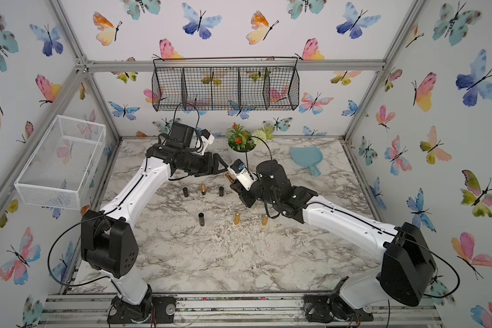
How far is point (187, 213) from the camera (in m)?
0.97
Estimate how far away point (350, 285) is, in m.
0.61
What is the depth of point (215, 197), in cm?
102.2
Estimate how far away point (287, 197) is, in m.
0.61
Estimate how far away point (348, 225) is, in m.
0.50
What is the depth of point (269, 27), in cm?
86.8
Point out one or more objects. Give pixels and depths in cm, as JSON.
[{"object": "aluminium base rail", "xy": [244, 308], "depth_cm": 76.7}, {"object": "black lipstick", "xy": [202, 221], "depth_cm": 90.5}]
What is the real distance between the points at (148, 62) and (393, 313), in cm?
120.1
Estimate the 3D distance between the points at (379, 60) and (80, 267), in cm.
136.3
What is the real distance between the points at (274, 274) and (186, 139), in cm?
54.6
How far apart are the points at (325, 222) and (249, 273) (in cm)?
40.3
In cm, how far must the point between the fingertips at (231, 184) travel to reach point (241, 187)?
9.7
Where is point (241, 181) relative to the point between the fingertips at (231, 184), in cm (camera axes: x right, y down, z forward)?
2.5, -1.6, -9.8
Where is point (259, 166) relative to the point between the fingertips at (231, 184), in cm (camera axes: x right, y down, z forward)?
6.7, -6.3, -16.5
